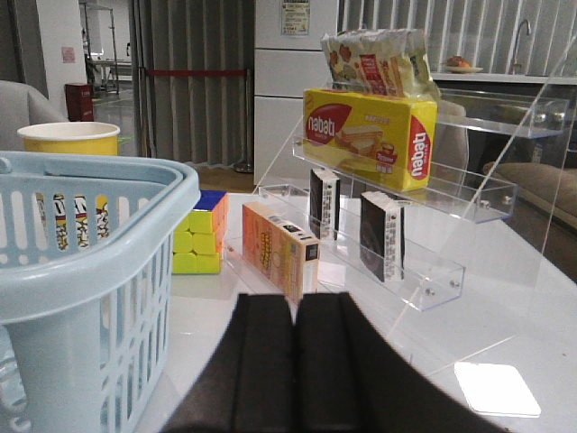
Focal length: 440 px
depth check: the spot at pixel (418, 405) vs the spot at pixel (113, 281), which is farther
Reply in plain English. The spot at pixel (113, 281) is further away.
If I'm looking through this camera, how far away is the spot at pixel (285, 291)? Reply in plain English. About 52.6 cm from the camera.
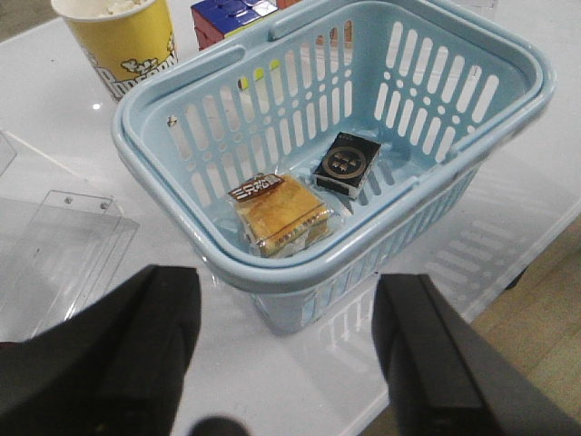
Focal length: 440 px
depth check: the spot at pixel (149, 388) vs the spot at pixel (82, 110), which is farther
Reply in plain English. The spot at pixel (82, 110) is further away.
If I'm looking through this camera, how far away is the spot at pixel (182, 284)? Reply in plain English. About 10.5 cm from the camera.
